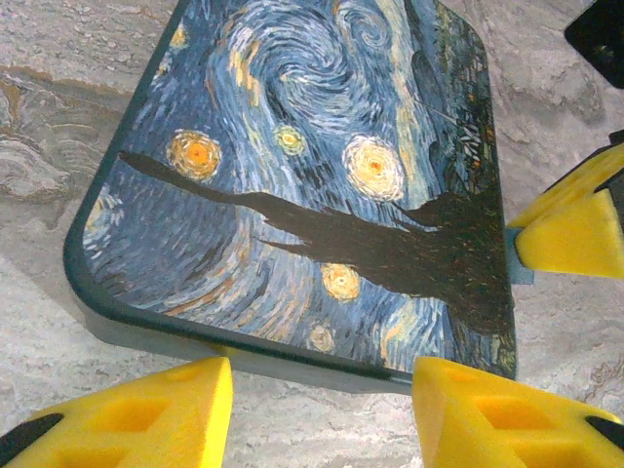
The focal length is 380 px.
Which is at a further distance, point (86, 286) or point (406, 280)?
point (406, 280)

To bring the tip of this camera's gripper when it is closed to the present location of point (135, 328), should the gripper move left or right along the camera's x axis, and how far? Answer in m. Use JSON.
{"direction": "left", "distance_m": 0.037}

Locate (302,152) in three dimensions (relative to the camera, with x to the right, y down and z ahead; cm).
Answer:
(-0.4, -2.3, 10.7)

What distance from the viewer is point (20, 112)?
145mm

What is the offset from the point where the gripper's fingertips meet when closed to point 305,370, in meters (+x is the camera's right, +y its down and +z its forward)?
(-0.004, 0.000, 0.006)

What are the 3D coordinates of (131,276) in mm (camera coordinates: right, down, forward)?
(-36, 8, 74)

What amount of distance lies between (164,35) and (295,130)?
0.04m

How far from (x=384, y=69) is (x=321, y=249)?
79 mm

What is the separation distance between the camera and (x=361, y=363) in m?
0.09

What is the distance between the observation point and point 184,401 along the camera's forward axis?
2.72 inches

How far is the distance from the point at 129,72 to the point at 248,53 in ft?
0.31

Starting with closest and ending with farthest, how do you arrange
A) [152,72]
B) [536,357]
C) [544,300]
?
[152,72], [536,357], [544,300]

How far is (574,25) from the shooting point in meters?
0.17

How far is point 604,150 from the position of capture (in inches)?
6.87

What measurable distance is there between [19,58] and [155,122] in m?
0.11

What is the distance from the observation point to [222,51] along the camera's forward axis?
0.10 m

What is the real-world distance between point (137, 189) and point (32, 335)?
8.2 cm

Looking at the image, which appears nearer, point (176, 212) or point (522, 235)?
point (176, 212)

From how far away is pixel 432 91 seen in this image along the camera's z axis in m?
0.15

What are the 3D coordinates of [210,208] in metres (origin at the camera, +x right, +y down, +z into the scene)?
(-0.024, -0.006, 0.087)

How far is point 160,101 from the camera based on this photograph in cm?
9.0

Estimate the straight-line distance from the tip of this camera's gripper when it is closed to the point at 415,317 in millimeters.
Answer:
32

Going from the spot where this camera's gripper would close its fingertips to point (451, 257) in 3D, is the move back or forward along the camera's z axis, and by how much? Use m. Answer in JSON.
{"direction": "forward", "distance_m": 0.029}

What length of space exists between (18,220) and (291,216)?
0.10m

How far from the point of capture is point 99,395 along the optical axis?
2.78 inches

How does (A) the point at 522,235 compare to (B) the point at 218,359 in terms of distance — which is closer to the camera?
(B) the point at 218,359

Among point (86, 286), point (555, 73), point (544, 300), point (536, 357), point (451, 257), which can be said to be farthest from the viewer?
point (555, 73)
